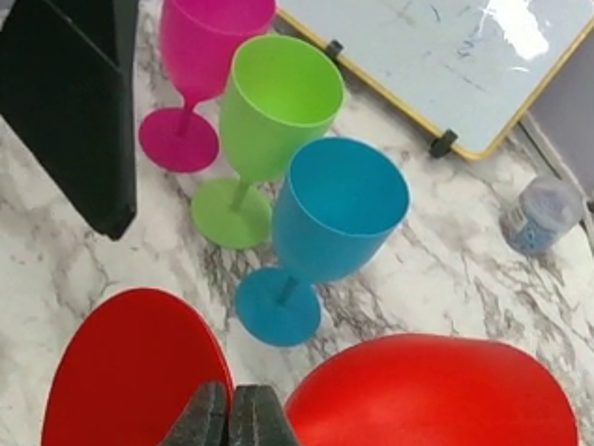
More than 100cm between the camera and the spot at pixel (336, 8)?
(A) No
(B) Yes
A

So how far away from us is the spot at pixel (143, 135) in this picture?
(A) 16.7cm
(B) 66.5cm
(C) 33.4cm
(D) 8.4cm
B

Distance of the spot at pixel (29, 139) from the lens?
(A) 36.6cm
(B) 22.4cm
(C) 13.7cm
B

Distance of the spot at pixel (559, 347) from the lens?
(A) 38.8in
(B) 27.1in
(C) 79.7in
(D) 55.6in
B

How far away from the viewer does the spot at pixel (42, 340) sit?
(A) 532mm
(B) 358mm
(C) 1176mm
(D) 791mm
A

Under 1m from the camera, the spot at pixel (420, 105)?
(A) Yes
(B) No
A

